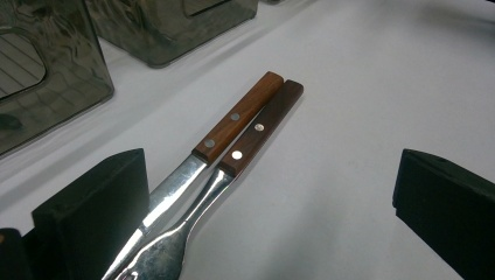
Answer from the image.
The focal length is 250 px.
Quick one: depth of the brown wooden handle at pixel (x=208, y=149), in centimeters? Answer: The depth is 14.6 centimeters.
Please tell me the depth of the knife at pixel (x=221, y=137) as seen from the camera. Answer in centimeters. Answer: Its depth is about 15.3 centimeters.
How wide is the brown wooden handle at pixel (x=208, y=149), so I know how far to open the claw, in centimeters? Answer: Best guess: 1.4 centimeters.
